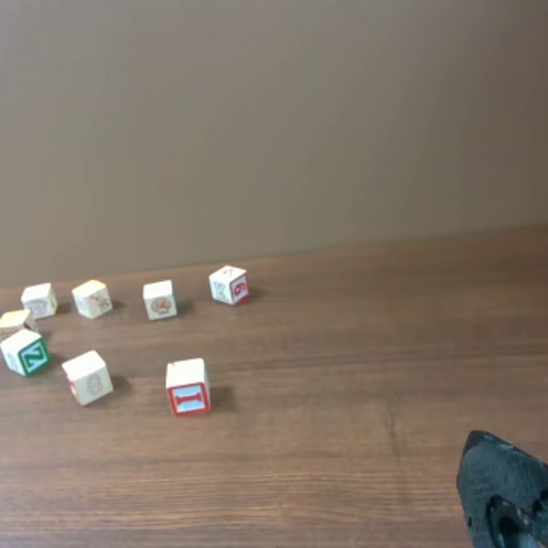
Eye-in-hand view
Width-wise, the red-edged cube near (187, 382) comes in at 3 centimetres.
Measured across, the white cube near (86, 372) comes to 3 centimetres.
The green-marked cube near (25, 349) measures 4 centimetres across.
